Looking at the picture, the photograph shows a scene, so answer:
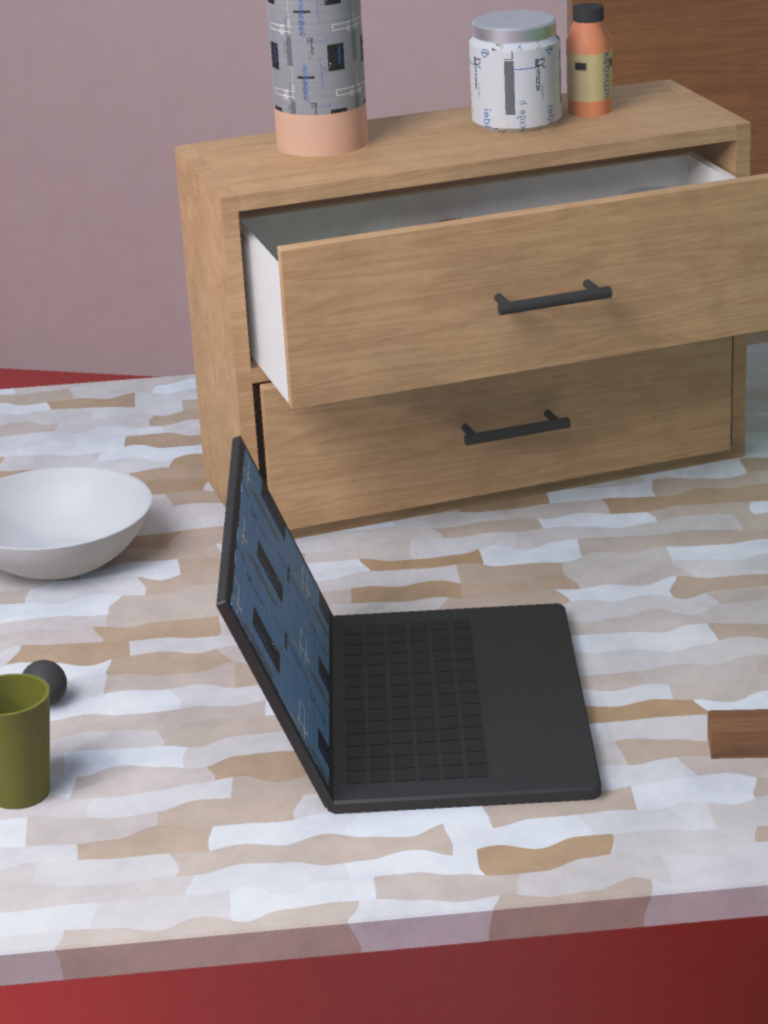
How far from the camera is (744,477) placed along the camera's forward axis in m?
2.285

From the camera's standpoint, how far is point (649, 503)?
88.22 inches

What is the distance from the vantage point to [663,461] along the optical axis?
90.14 inches

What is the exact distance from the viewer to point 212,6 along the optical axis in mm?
4734

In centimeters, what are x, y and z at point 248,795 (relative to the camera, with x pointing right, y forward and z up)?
(-10.6, 178.9, -22.2)

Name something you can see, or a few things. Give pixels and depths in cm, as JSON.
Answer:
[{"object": "bottle", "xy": [589, 62], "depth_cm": 221.0}, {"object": "laptop", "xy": [402, 681], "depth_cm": 191.5}]

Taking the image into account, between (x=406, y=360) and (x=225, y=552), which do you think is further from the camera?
(x=406, y=360)

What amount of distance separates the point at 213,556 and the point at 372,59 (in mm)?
2694

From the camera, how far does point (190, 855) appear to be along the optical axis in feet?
5.629

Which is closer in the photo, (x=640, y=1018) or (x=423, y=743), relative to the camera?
(x=423, y=743)

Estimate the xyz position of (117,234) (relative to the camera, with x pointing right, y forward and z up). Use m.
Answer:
(-0.586, 5.014, 0.610)

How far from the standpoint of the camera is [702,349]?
2253 mm

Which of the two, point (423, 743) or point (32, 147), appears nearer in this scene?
point (423, 743)

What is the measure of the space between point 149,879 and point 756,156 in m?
1.947

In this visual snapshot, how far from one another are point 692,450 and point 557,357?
27.1 centimetres

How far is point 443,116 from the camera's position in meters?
2.262

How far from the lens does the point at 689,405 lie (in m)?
2.273

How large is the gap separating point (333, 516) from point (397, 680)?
31.8cm
